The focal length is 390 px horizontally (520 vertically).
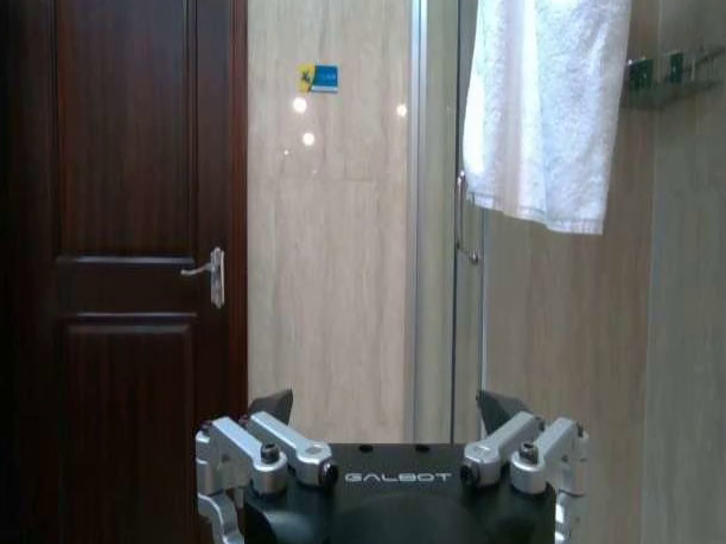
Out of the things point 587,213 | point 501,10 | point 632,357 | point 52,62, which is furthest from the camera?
point 632,357

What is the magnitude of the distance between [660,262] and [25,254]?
83.04 inches

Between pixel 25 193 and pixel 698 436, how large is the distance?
7.219 ft

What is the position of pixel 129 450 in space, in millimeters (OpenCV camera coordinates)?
(-796, 459, 1318)

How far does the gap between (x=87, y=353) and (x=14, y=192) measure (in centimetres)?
44.4

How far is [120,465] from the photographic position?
1.316 m

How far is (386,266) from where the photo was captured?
4.290 feet

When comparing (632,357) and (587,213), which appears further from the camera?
(632,357)

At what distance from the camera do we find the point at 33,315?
125.9cm

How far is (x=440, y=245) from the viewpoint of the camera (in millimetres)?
1317

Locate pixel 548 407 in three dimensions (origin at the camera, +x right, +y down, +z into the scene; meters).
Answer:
(0.675, 0.367, 1.388)

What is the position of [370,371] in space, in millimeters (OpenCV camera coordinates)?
(28, 250, 1305)

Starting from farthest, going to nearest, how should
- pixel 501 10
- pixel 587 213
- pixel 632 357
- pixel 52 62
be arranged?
1. pixel 632 357
2. pixel 52 62
3. pixel 501 10
4. pixel 587 213

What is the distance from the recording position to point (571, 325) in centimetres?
140.0

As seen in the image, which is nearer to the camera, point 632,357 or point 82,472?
point 82,472

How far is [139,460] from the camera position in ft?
4.342

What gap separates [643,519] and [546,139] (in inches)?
52.50

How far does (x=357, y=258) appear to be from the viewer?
1.293m

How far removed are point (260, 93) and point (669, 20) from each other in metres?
1.415

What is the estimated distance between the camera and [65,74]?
1.257m

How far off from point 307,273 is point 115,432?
776 mm

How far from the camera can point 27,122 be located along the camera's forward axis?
1.244m

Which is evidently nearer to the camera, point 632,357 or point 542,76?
point 542,76
